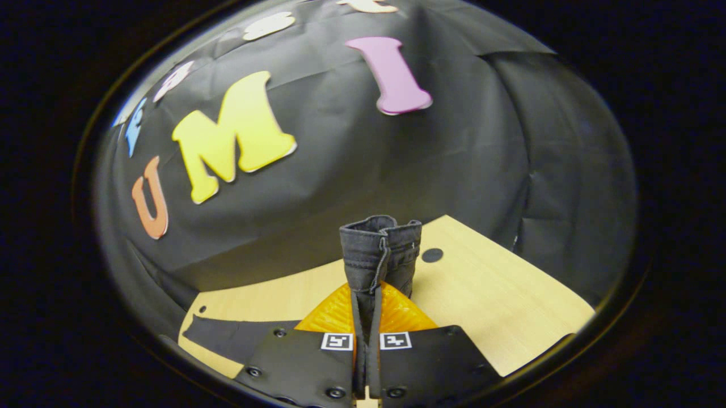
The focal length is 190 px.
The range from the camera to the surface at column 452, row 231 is 417 millimeters.
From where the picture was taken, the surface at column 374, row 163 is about 388 millimeters away.
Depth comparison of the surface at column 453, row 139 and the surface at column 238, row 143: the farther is the surface at column 453, row 139.
